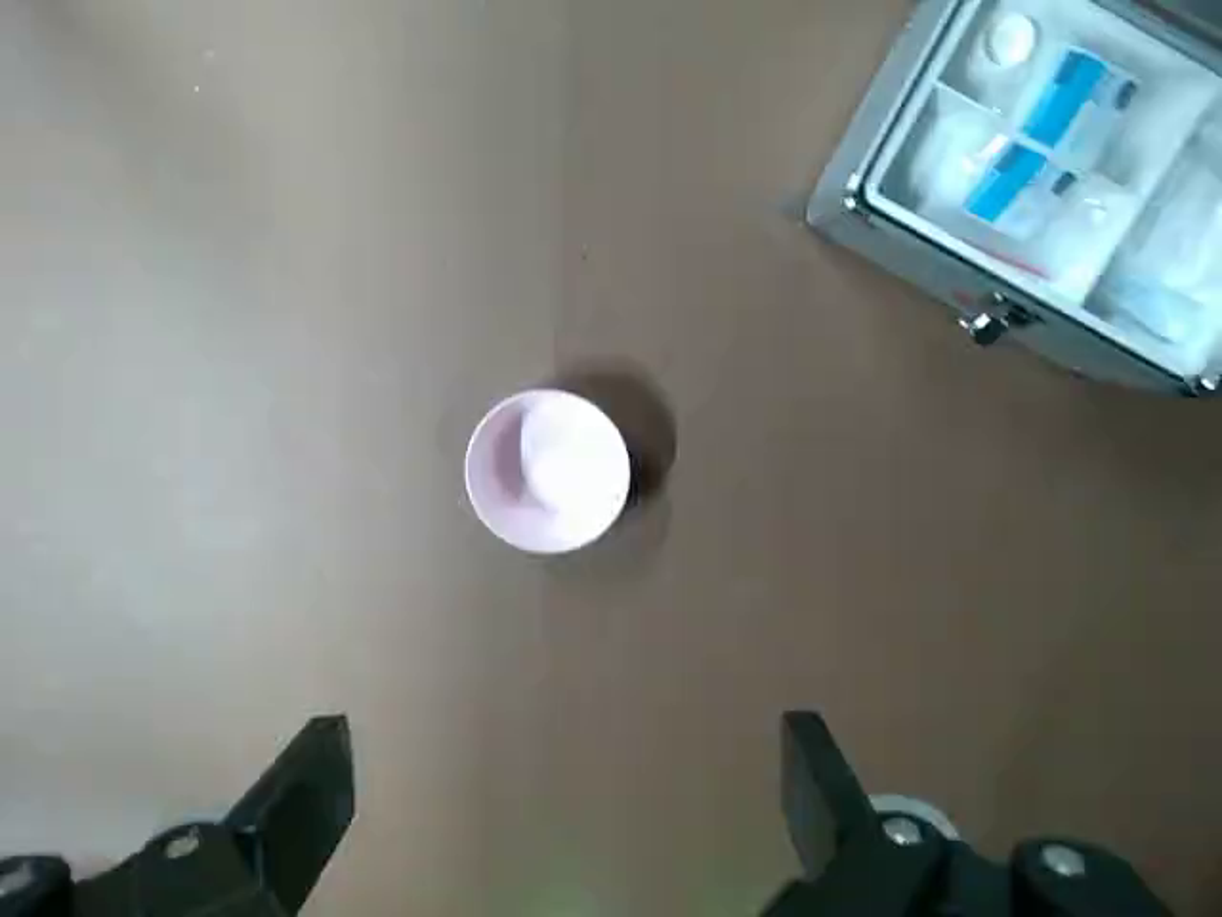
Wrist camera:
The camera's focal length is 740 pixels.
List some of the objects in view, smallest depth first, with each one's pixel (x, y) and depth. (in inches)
1. blue and white package: [1081, 107], 15.9 in
2. blue and white package: [1022, 190], 17.0 in
3. white cup: [548, 472], 22.8 in

